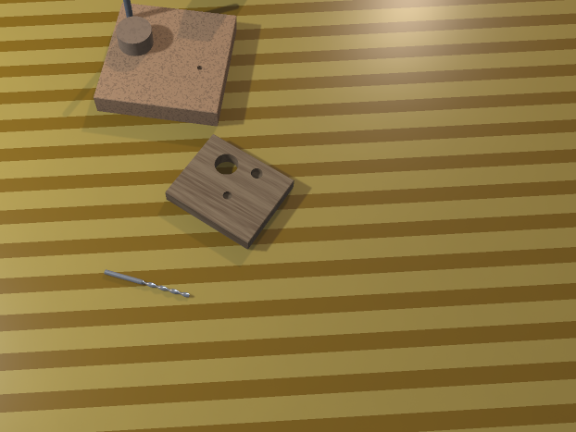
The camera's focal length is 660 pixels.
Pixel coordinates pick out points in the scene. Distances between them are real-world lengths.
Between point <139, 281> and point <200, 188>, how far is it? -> 7.9cm
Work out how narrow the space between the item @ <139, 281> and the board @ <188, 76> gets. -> 12.9cm
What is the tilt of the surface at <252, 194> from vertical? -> 90 degrees
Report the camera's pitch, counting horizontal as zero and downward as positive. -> 63 degrees
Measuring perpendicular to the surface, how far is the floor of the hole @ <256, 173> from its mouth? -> 0.5cm
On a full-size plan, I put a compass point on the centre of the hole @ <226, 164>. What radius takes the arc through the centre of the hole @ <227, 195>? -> 2.6cm
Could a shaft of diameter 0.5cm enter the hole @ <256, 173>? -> yes
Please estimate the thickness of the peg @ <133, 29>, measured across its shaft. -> 2.8cm
